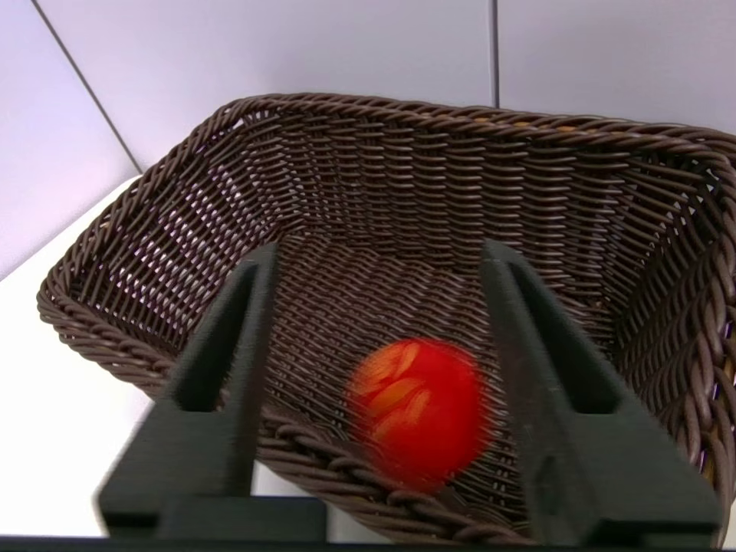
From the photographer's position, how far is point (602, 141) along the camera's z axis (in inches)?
8.95

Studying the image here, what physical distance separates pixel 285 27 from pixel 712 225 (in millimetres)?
247

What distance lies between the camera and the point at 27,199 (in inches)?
17.21

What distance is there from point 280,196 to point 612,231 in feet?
0.710

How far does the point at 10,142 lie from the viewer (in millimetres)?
414

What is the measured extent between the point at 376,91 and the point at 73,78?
1.069ft

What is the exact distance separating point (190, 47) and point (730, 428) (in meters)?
0.376

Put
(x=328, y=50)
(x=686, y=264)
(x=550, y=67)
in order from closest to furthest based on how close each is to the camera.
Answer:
(x=686, y=264)
(x=550, y=67)
(x=328, y=50)

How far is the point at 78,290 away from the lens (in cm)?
25.0

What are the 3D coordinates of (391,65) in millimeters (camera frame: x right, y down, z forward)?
(13, -118, 281)

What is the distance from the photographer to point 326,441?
0.163m

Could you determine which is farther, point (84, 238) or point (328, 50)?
point (328, 50)

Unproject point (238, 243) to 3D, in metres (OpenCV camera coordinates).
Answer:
(-0.092, -0.023, 0.345)

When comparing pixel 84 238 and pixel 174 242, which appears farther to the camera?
pixel 174 242

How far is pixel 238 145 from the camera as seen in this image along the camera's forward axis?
331mm

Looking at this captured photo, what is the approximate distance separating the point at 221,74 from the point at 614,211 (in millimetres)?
279

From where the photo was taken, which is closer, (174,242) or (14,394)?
(174,242)

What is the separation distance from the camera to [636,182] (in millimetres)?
228

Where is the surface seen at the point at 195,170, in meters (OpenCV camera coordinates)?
(-0.111, -0.068, 0.314)

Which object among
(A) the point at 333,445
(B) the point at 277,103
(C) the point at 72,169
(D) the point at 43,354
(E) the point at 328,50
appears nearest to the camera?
(A) the point at 333,445

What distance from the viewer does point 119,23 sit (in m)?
0.377

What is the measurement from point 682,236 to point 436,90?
0.464ft

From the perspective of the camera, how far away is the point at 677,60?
20.8 cm
